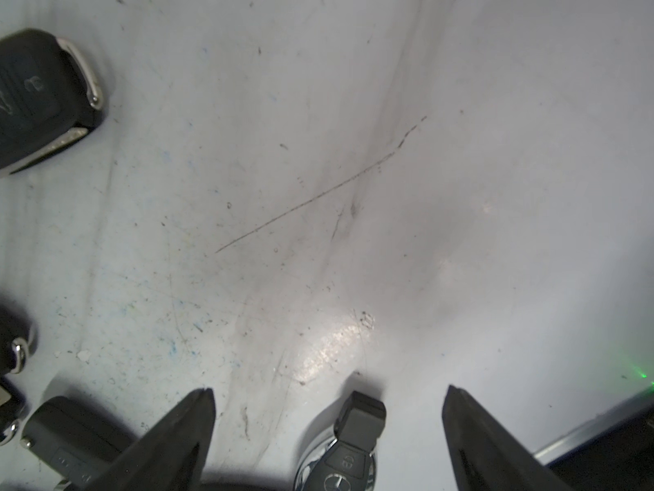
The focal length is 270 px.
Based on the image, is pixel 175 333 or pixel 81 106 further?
pixel 175 333

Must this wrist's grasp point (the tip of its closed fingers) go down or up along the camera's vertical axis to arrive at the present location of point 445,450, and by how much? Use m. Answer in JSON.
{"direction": "down", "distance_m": 0.043}

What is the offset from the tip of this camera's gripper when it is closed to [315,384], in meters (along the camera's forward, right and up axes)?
(0.037, -0.008, -0.012)

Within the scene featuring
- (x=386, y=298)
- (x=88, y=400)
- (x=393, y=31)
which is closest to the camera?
(x=393, y=31)

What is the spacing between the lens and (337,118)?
102 mm

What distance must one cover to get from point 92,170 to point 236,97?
71 millimetres

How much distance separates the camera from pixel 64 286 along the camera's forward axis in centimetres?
13.5

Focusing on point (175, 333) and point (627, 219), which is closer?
point (627, 219)

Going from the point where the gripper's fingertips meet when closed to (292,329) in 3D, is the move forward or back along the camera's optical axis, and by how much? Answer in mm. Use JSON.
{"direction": "forward", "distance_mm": 31}

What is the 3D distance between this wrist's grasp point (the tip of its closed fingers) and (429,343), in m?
0.05

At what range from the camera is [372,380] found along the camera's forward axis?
5.06 inches

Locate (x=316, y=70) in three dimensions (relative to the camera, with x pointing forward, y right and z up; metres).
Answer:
(0.099, -0.003, 0.059)

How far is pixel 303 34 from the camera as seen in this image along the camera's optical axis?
9.6cm

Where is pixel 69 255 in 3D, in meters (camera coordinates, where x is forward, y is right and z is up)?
(0.130, -0.120, -0.004)

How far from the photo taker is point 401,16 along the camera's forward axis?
0.09 m

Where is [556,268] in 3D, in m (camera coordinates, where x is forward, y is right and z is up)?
(0.106, 0.090, -0.008)

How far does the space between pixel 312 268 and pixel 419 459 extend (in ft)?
0.35

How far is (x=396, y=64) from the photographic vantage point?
0.313ft

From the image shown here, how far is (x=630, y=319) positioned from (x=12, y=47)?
0.24 m

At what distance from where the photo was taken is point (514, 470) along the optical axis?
6.3 cm

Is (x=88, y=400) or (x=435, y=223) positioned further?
(x=88, y=400)

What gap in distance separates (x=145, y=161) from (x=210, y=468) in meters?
0.15

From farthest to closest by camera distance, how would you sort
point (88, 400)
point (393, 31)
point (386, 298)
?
point (88, 400), point (386, 298), point (393, 31)

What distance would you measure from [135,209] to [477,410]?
148 millimetres

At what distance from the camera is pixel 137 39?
0.339ft

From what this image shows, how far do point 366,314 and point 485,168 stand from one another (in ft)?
0.23

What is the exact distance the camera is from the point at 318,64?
9.8 cm
